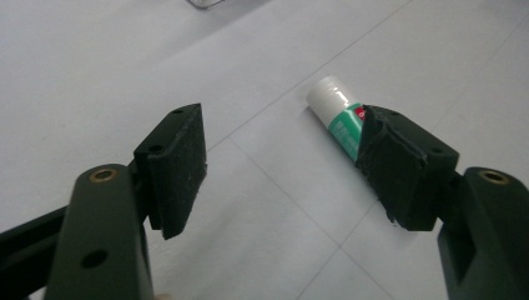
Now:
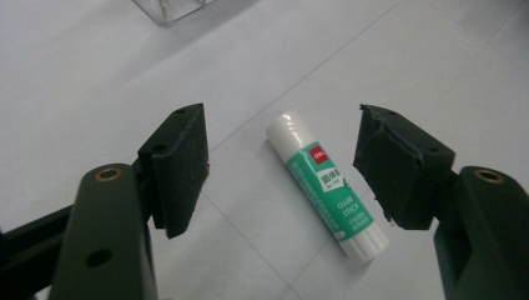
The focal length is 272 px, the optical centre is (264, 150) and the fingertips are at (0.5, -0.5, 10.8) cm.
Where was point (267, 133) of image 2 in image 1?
[308, 99]
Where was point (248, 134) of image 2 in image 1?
[288, 103]
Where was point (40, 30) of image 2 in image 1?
[90, 13]
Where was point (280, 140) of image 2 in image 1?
[321, 104]
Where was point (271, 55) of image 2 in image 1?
[305, 34]
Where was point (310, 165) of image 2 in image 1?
[355, 122]
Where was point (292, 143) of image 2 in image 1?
[336, 104]
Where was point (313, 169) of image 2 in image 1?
[359, 126]
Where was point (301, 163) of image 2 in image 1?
[346, 121]
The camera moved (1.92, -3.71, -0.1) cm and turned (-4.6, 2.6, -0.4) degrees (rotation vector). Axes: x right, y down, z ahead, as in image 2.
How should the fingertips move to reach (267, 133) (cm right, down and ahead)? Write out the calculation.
Match in image 1: (308, 99)
Lens distortion: small
Corrected for the turn = (308, 99) rotated by (4.6, -2.6, 0.4) degrees = (297, 77)
Shift in y = 77 − 133 = -56 px
Pixels from centre = 77 − 150 = -73 px
Depth = (focal length × move down − pixels from centre × move ahead) / shift = (272 × (-3.71) − (-73) × (-0.1)) / (-56) = (-1009.12 − 7.3) / (-56) = -1016.42 / (-56) = 18.2 cm
Right of the camera = (x − centre x) × depth / focal length = (267 − 264) × 18.2 / 272 = 0.2 cm
Down from the camera = (y − centre y) × depth / focal length = (133 − 150) × 18.2 / 272 = -1.1 cm
Offset = (right, down, depth) − fingertips = (0.2, -1.1, 18.2) − (0.5, -0.5, 10.8) = (-0.3, -0.6, 7.4) cm
Between the fingers? no
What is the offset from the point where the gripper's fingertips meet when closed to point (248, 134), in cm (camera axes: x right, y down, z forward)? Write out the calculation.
Match in image 1: (288, 103)
Lens distortion: small
Corrected for the turn = (288, 103) rotated by (4.6, -2.6, 0.4) degrees = (276, 80)
Shift in y = 80 − 134 = -54 px
Pixels from centre = 80 − 150 = -70 px
Depth = (focal length × move down − pixels from centre × move ahead) / shift = (272 × (-3.71) − (-70) × (-0.1)) / (-54) = (-1009.12 − 7) / (-54) = -1016.12 / (-54) = 18.8 cm
Right of the camera = (x − centre x) × depth / focal length = (248 − 264) × 18.8 / 272 = -1.1 cm
Down from the camera = (y − centre y) × depth / focal length = (134 − 150) × 18.8 / 272 = -1.1 cm
Offset = (right, down, depth) − fingertips = (-1.1, -1.1, 18.8) − (0.5, -0.5, 10.8) = (-1.6, -0.6, 8.0) cm
Between the fingers? no
